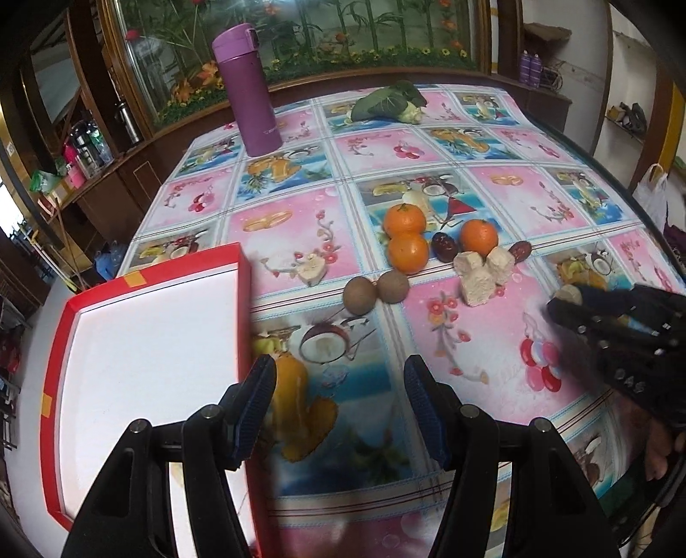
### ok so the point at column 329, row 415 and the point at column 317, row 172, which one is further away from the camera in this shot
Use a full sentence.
Looking at the point at column 329, row 415 and the point at column 317, row 172, the one further back is the point at column 317, row 172.

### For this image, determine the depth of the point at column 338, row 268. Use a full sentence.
The depth of the point at column 338, row 268 is 216 mm.

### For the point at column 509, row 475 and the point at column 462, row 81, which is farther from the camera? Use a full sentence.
Of the point at column 509, row 475 and the point at column 462, row 81, the one with the larger depth is the point at column 462, row 81.

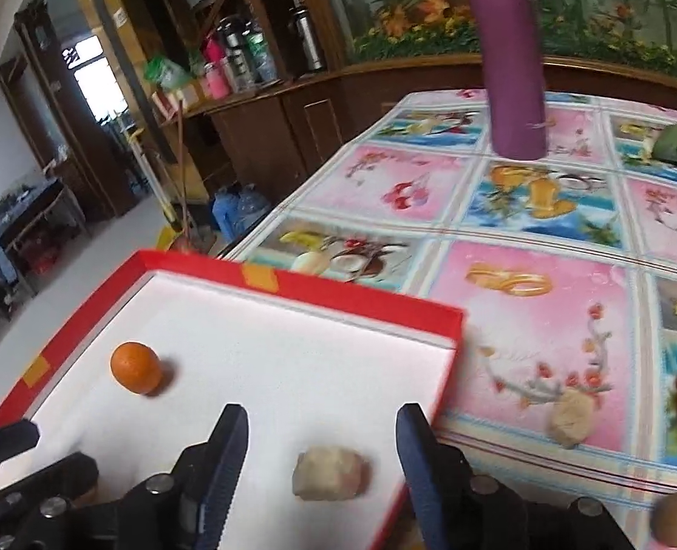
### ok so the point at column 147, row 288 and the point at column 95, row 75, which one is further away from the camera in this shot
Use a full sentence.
Looking at the point at column 147, row 288 and the point at column 95, row 75, the one further back is the point at column 95, row 75.

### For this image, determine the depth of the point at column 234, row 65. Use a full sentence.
The depth of the point at column 234, row 65 is 1510 mm.

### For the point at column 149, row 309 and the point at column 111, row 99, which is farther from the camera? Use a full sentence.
Of the point at column 149, row 309 and the point at column 111, row 99, the one with the larger depth is the point at column 111, row 99.

